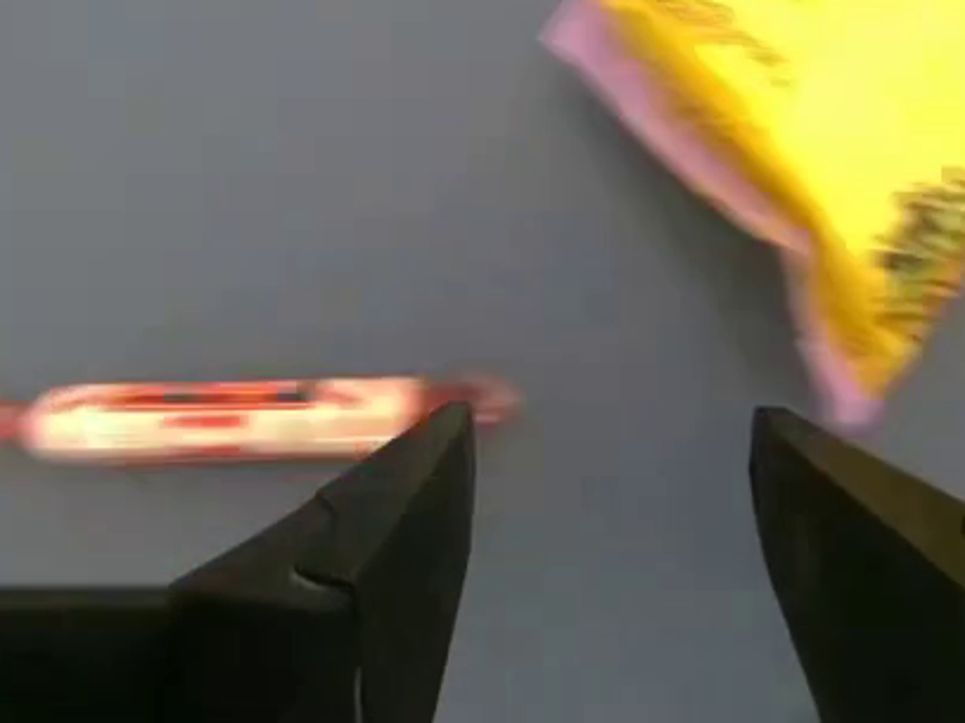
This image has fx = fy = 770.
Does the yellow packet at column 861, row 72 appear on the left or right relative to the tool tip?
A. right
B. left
A
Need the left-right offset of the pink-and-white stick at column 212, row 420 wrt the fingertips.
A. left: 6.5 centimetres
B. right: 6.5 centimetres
A
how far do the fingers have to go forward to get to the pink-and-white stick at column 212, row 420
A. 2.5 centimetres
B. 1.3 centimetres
B
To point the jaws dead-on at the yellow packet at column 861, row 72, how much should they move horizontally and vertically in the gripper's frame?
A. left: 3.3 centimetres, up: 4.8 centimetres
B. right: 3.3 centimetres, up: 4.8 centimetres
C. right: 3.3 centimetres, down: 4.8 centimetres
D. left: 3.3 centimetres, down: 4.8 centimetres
B
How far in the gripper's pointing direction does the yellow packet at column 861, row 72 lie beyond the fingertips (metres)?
0.015 metres
